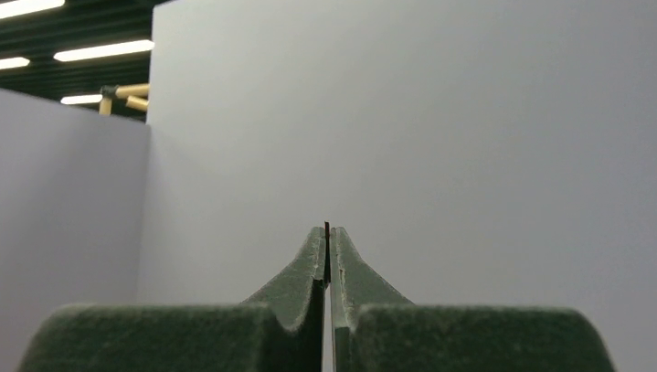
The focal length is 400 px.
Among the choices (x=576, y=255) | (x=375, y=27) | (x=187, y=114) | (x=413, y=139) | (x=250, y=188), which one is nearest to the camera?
(x=576, y=255)

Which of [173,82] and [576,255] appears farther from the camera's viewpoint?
[173,82]

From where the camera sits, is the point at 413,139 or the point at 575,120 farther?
the point at 413,139

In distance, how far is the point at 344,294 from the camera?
85 mm

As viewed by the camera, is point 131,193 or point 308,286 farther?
point 131,193

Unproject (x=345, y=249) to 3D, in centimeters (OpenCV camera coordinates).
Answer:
(0.5, 1.8, 11.3)

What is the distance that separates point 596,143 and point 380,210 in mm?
314

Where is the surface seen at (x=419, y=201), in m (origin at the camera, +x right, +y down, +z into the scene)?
(0.143, 0.025, 0.620)

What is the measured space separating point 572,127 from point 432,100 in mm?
198

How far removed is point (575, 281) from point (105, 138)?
0.89 metres

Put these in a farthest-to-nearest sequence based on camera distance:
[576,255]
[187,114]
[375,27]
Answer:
1. [187,114]
2. [375,27]
3. [576,255]

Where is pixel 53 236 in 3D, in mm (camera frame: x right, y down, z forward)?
(-516, 95, 740)

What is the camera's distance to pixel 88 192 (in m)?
0.80

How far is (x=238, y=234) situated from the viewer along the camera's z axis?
775mm

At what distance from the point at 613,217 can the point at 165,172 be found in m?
0.82

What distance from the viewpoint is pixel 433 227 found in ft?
1.99

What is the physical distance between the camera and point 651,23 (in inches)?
19.70

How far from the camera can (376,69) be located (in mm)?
672

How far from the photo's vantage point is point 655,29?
497mm

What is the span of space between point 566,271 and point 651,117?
0.22 metres

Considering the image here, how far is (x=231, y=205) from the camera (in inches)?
31.06

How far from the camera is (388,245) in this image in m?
0.64

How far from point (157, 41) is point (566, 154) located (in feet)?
2.88
